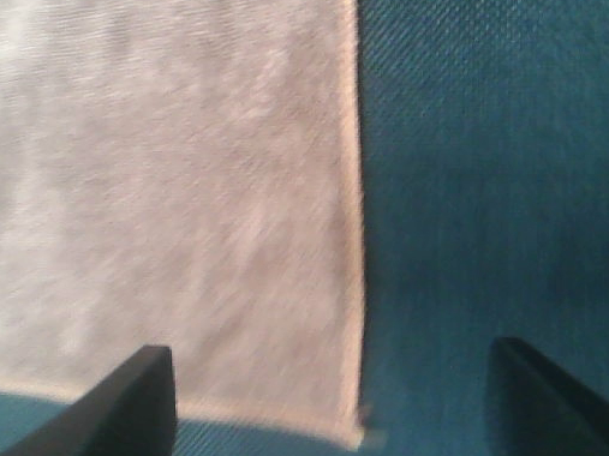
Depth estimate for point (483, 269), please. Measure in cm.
It's about 16.2 cm away.

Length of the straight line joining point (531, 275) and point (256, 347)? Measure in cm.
roughly 8.6 cm

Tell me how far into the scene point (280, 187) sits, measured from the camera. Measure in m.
Roughly 0.181 m.

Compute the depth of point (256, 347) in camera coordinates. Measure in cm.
I'd say 19.0 cm.

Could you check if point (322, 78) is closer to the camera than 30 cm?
yes

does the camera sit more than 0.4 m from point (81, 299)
no

